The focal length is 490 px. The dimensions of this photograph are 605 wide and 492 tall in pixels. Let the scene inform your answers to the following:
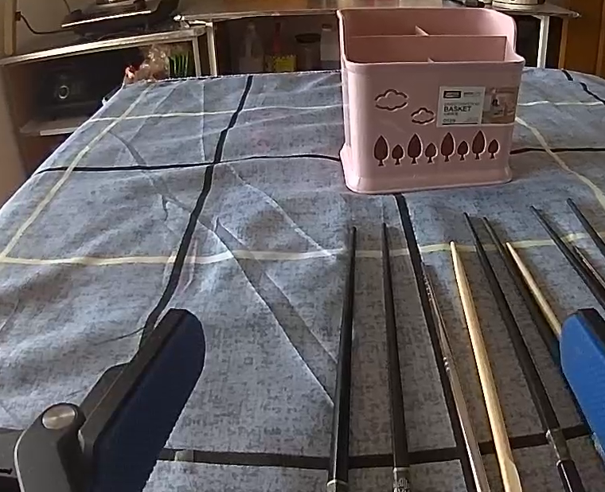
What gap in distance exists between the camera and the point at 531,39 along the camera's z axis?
1405 mm

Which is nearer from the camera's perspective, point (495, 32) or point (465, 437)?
point (465, 437)

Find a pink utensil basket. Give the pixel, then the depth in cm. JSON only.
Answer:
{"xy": [431, 107], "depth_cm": 36.1}

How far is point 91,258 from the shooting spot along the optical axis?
34.2 cm

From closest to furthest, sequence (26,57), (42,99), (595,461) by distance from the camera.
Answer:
1. (595,461)
2. (26,57)
3. (42,99)

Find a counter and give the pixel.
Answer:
(375, 4)

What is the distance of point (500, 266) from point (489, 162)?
4.97 inches

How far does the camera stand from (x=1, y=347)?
26.5 centimetres

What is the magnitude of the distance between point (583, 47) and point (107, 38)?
4.971ft

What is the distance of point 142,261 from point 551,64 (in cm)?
154.2

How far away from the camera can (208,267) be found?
32.7 cm

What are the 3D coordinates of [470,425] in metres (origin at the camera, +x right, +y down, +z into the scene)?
(0.074, 0.085, 0.207)

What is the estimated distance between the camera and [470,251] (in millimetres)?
318

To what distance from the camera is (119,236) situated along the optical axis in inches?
14.36

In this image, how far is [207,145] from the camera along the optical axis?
1.605 feet

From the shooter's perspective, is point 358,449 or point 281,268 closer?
point 358,449

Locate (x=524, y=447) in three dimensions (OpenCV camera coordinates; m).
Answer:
(0.096, 0.095, 0.194)

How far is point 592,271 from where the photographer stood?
0.926 feet

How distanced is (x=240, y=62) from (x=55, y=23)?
2.515 ft
